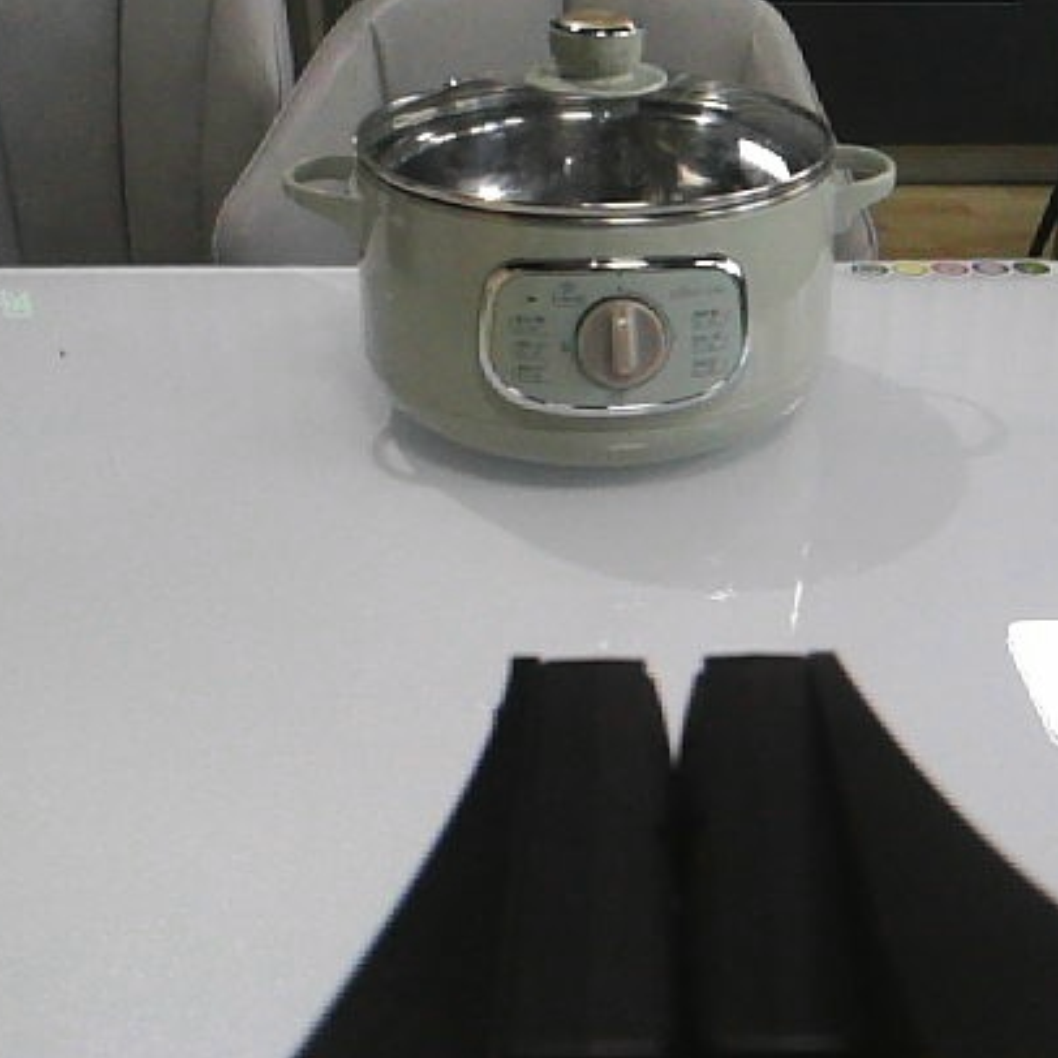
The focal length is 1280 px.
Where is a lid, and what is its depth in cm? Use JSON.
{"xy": [697, 147], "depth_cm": 60.7}
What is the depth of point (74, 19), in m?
1.438
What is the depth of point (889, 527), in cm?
59.4
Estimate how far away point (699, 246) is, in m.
0.564
